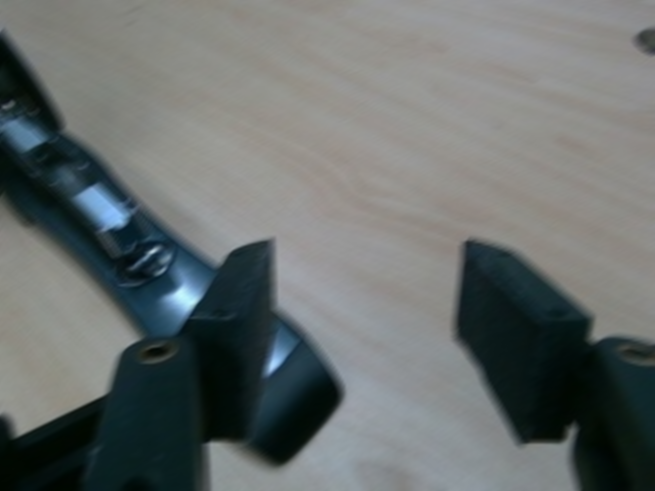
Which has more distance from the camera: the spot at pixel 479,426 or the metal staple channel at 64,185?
The metal staple channel at 64,185.
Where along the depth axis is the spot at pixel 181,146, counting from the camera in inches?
Approximately 11.1 inches.
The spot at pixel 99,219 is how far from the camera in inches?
Approximately 7.3 inches.
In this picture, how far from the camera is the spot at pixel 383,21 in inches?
Approximately 14.5 inches.
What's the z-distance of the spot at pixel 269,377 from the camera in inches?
Approximately 6.8 inches.
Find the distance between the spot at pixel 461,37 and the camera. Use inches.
Approximately 13.7 inches.
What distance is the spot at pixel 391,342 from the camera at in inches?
Approximately 7.7 inches.
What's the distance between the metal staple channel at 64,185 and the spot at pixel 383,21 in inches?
Approximately 11.1 inches.
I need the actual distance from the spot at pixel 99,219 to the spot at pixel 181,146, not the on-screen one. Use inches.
Approximately 4.3 inches.
